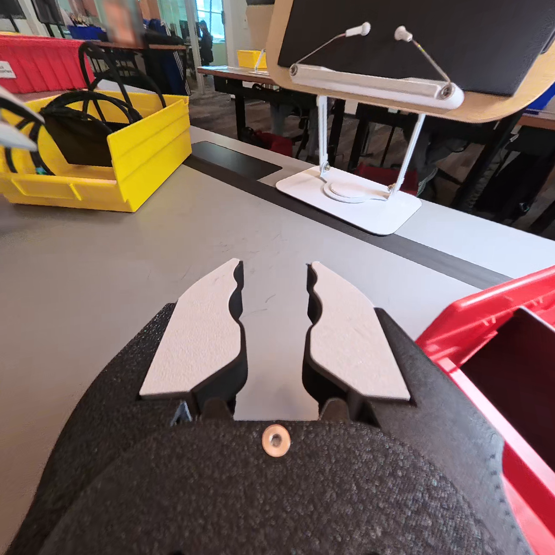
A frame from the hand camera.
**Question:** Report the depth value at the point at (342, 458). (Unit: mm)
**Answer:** 47

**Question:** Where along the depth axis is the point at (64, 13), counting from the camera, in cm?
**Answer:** 245.4

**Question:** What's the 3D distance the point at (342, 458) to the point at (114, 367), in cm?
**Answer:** 6.4

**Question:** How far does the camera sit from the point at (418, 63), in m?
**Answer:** 0.249

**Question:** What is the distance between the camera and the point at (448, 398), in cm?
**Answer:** 6.2

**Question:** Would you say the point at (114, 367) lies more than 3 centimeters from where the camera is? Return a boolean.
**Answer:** true

